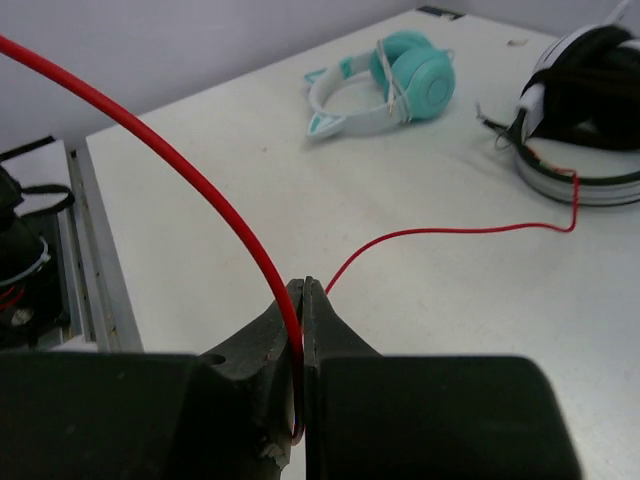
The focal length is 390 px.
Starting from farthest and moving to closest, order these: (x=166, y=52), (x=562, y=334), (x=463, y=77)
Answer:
(x=166, y=52), (x=463, y=77), (x=562, y=334)

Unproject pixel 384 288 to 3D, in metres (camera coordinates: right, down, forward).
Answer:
(0.054, 0.036, 0.329)

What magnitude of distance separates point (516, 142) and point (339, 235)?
0.643 feet

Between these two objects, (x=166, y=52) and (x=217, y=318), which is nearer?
(x=217, y=318)

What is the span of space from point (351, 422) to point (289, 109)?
0.585m

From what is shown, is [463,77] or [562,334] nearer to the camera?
[562,334]

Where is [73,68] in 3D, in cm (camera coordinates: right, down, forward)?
(-37.1, -26.6, 58.1)

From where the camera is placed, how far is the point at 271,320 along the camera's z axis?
0.102 m

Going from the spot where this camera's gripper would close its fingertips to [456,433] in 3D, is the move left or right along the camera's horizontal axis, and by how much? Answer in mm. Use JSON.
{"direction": "right", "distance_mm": 17}

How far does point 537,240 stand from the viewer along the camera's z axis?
33.7cm

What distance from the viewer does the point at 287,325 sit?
0.096m

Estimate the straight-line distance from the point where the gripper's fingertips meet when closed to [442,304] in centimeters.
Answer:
19.2

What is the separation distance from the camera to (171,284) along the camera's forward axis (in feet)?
1.213

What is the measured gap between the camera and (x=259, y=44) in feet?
2.290

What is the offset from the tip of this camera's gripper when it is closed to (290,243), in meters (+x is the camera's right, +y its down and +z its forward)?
(-0.023, -0.019, 0.233)

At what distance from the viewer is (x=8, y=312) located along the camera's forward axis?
14.40 inches

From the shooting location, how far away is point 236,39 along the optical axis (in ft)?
2.212

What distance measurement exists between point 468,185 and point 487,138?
9.0 cm

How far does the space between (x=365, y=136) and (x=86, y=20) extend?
17.36 inches

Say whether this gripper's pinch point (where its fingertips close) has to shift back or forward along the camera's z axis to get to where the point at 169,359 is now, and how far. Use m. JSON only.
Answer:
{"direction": "back", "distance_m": 0.116}

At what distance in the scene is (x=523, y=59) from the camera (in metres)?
0.569

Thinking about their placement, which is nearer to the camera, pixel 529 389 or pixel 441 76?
pixel 529 389

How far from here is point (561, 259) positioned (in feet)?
1.051

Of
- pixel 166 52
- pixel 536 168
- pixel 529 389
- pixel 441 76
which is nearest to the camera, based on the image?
pixel 529 389

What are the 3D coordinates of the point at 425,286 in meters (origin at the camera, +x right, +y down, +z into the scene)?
(0.087, 0.034, 0.323)

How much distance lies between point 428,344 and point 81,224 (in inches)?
16.72

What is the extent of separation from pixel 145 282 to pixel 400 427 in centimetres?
39.0
